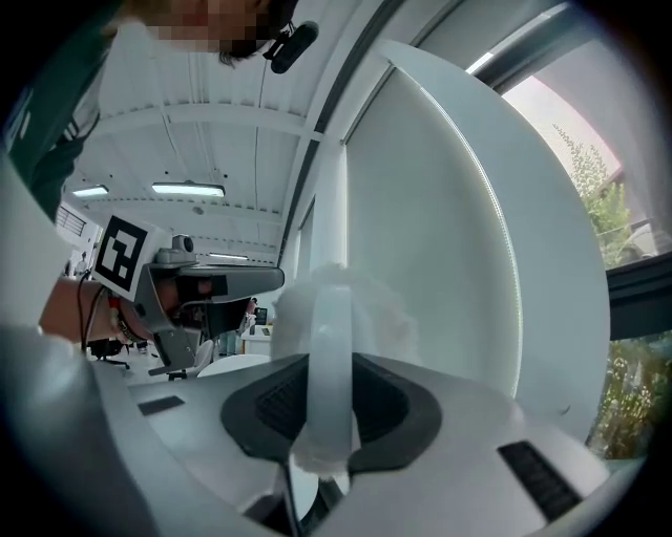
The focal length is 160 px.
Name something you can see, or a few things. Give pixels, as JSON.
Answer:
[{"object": "white handle", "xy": [329, 356]}]

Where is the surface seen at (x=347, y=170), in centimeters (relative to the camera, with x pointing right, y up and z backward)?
(8.1, 75.7, -104.3)

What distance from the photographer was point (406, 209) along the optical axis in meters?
0.506

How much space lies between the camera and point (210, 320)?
0.158 metres

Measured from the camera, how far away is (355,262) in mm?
814

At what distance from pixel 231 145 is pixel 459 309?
7.731 ft

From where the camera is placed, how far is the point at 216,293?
13.1cm

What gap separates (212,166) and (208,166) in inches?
2.57

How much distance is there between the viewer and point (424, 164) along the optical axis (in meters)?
0.428

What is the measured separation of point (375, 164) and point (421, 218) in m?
0.481

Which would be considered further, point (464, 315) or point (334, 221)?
point (334, 221)

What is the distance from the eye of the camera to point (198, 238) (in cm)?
359.5

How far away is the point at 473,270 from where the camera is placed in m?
0.291

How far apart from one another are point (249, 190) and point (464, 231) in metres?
2.664

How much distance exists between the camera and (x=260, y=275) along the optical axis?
0.157 m

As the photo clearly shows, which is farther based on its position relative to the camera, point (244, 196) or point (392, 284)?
point (244, 196)

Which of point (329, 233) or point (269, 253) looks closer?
point (329, 233)

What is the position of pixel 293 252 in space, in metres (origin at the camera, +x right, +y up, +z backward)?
(-0.727, 0.369, -2.660)
